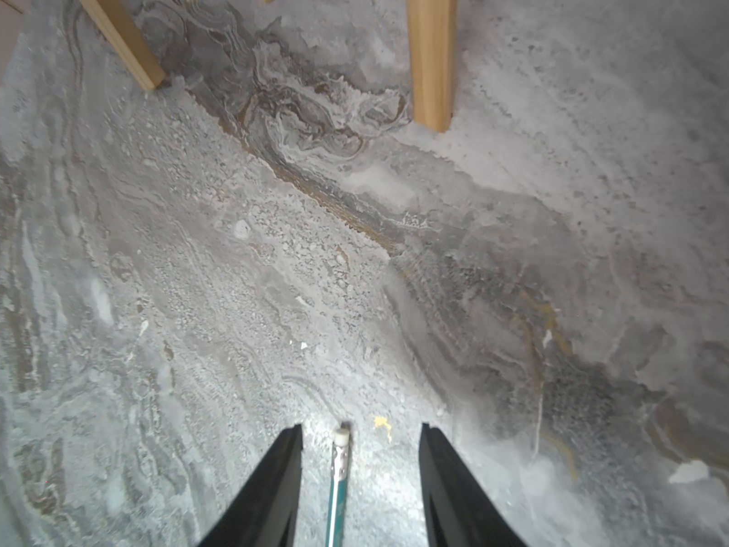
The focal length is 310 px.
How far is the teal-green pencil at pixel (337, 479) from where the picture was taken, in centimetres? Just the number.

14.4

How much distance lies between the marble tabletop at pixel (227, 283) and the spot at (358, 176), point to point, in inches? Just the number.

3.6

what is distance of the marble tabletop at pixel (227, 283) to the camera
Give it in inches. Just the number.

6.8

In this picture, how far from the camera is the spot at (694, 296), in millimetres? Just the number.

115

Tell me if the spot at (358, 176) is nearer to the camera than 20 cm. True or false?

True

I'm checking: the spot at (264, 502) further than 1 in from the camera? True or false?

True

